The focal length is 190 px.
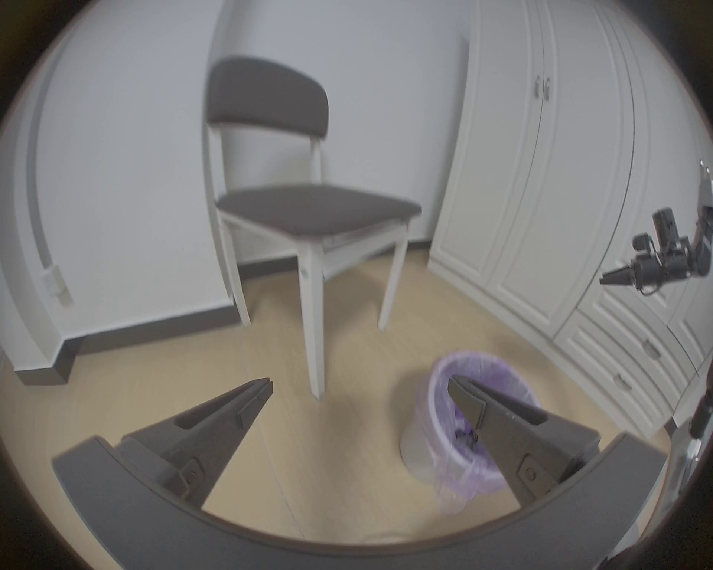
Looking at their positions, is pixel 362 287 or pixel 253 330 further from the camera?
pixel 362 287

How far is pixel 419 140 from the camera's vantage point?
2.857 ft

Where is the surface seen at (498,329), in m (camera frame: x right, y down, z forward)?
(0.647, 0.198, 0.744)

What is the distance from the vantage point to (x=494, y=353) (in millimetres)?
625

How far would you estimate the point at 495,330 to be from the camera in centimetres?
73.7

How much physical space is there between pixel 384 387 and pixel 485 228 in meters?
0.823

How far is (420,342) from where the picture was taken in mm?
655

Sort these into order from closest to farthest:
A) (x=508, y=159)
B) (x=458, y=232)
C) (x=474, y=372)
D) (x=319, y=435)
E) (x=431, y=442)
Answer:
1. (x=431, y=442)
2. (x=474, y=372)
3. (x=319, y=435)
4. (x=508, y=159)
5. (x=458, y=232)

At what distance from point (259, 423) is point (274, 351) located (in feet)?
0.734

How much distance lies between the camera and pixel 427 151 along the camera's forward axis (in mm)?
933

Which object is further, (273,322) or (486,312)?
(486,312)

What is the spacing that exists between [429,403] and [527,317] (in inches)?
31.17

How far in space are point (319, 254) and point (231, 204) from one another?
9.51 inches

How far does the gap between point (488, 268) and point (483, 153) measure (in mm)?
553

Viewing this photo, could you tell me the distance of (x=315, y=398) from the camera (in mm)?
453

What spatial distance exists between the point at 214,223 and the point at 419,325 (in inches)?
30.49

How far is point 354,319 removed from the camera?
0.718 m

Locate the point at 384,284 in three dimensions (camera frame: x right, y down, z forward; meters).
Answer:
(0.141, -0.009, 0.952)

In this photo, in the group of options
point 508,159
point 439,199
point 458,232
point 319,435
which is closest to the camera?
point 319,435

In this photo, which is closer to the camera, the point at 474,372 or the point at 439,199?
the point at 474,372

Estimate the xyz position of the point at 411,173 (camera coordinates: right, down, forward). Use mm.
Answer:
(312, -636, 973)

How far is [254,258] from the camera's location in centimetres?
81.1

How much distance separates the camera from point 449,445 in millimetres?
188
